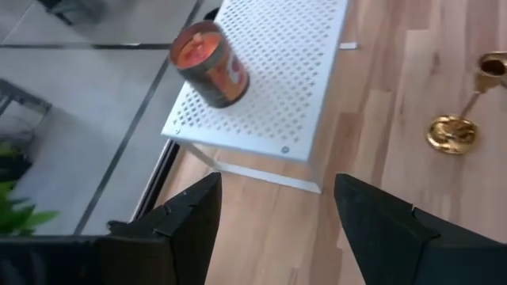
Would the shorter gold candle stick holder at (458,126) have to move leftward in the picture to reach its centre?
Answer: yes
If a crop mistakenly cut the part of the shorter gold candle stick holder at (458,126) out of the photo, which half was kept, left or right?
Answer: left
